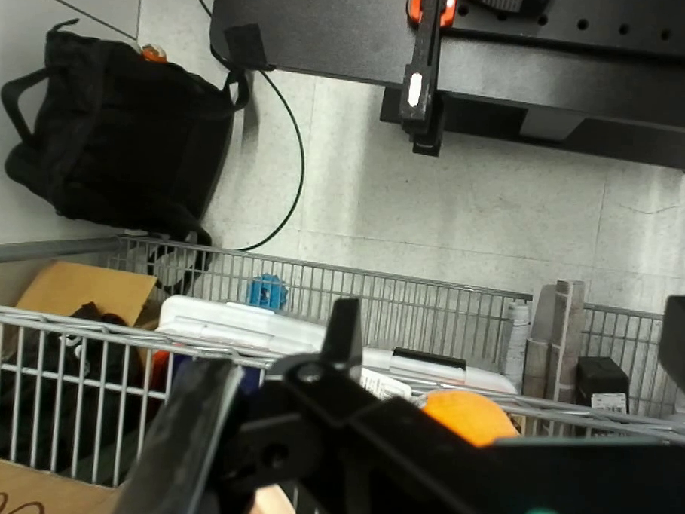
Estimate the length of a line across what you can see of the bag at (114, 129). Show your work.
Actual span ≈ 41.9 cm
Opposite edges: (1, 100), (224, 158)
Span in pixels = √((224 − 1)² + (158 − 100)²) = 230 px
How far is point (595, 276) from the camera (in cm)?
110.3
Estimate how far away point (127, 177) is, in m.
0.908
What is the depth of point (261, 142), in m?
1.201
